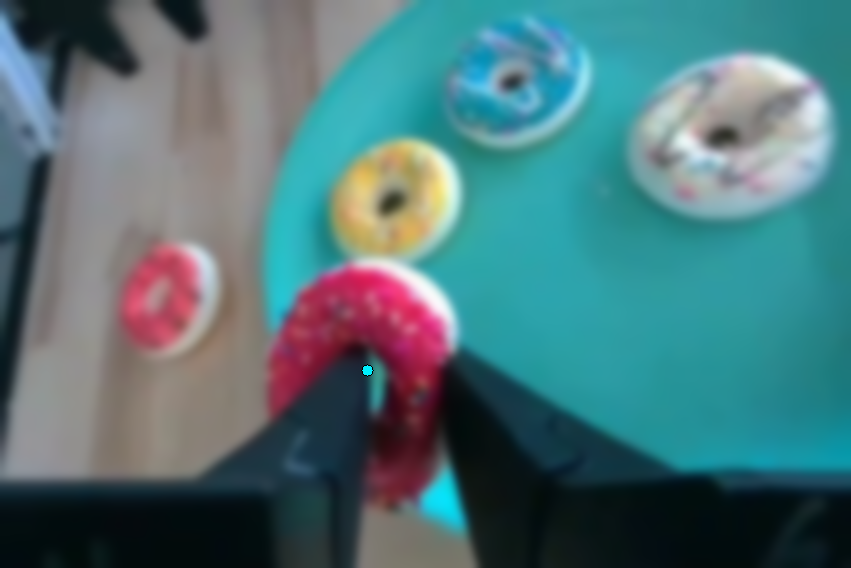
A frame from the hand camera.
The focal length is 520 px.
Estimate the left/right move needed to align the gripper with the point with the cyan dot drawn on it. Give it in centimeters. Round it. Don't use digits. One centimetre to the left.
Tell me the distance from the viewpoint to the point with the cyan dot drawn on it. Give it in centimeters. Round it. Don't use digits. Nine centimetres.
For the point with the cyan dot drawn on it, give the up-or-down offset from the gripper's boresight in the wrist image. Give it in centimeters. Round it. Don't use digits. One centimetre up.
